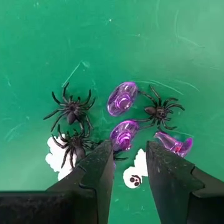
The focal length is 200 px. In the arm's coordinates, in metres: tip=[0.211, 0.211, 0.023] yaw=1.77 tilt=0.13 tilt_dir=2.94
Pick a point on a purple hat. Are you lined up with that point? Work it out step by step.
Purple hat: at (124, 133)
Where the gripper would land: (125, 134)
Gap right in the image ≈ -0.001 m
Gap up in the image ≈ 0.001 m
Image right, in the arm's axes = (cos(yaw), sin(yaw)) = (cos(1.77), sin(1.77)) = (-0.198, 0.980)
Image up, in the arm's axes = (-sin(yaw), cos(yaw)) = (-0.980, -0.198)
Move = gap right × image right + gap up × image up = -0.001 × (-0.198, 0.980) + 0.001 × (-0.980, -0.198) = (-0.001, -0.001) m
New position = tip + move = (0.211, 0.211) + (-0.001, -0.001) = (0.210, 0.210) m
Distance to move = √((-0.001)² + (-0.001)²) = 0.001 m
Lined up (within 0.02 m)? 0.001 < 0.02, so yes
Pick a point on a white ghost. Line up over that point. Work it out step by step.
White ghost: at (136, 175)
Where the gripper would land: (125, 134)
Gap right in the image ≈ 0.007 m
Gap up in the image ≈ -0.029 m
Image right, in the arm's axes = (cos(yaw), sin(yaw)) = (cos(1.77), sin(1.77)) = (-0.198, 0.980)
Image up, in the arm's axes = (-sin(yaw), cos(yaw)) = (-0.980, -0.198)
Move = gap right × image right + gap up × image up = 0.007 × (-0.198, 0.980) + (-0.029) × (-0.980, -0.198) = (0.027, 0.013) m
New position = tip + move = (0.211, 0.211) + (0.027, 0.013) = (0.238, 0.224) m
Distance to move = √(0.027² + 0.013²) = 0.030 m
Lined up to begin with (within 0.02 m)? 0.030 ≥ 0.02, so no
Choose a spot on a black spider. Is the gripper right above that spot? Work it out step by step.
Black spider: at (74, 144)
Where the gripper would land: (125, 134)
Gap right in the image ≈ -0.034 m
Gap up in the image ≈ -0.004 m
Image right, in the arm's axes = (cos(yaw), sin(yaw)) = (cos(1.77), sin(1.77)) = (-0.198, 0.980)
Image up, in the arm's axes = (-sin(yaw), cos(yaw)) = (-0.980, -0.198)
Move = gap right × image right + gap up × image up = -0.034 × (-0.198, 0.980) + (-0.004) × (-0.980, -0.198) = (0.011, -0.033) m
New position = tip + move = (0.211, 0.211) + (0.011, -0.033) = (0.222, 0.178) m
Distance to move = √(0.011² + (-0.033)²) = 0.035 m
Lined up (within 0.02 m)? 0.035 ≥ 0.02, so no
